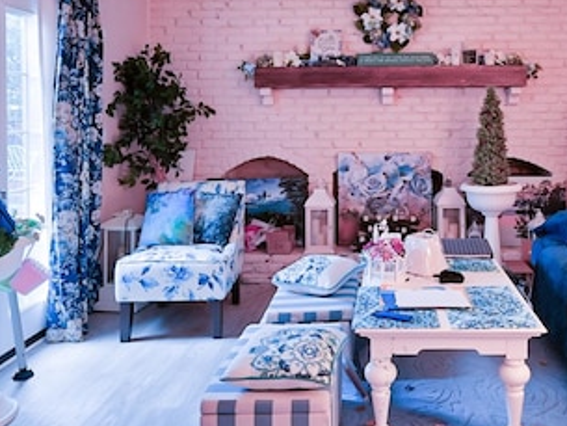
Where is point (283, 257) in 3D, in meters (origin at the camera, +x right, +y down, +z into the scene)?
(0.01, 0.35, 5.66)

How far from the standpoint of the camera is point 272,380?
7.66 ft

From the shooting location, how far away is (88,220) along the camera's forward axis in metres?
4.56

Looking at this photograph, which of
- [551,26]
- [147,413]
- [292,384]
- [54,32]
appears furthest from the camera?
[551,26]

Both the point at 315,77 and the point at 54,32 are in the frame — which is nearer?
the point at 54,32

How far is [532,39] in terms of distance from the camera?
5.48m

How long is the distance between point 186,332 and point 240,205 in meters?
0.90

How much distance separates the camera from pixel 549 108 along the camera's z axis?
5.51 meters

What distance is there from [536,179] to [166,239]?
9.46 feet

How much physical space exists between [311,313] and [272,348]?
0.72 m

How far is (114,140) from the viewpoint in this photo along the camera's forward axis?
5.23 metres

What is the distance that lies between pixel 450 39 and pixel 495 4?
43 cm

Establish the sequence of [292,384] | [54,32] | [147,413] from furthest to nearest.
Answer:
[54,32]
[147,413]
[292,384]

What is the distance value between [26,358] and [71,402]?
785 millimetres

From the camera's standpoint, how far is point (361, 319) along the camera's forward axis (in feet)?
8.70

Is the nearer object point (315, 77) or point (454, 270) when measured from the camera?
point (454, 270)

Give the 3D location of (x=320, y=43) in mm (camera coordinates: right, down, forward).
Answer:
(296, -1298, 5647)

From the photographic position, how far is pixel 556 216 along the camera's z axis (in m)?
4.56

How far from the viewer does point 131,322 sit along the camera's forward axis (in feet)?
14.0

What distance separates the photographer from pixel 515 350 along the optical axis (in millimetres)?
2512

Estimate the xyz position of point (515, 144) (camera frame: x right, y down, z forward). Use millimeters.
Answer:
(1825, -542, 5552)

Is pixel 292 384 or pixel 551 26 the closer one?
pixel 292 384

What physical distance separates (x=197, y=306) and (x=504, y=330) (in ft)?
9.66
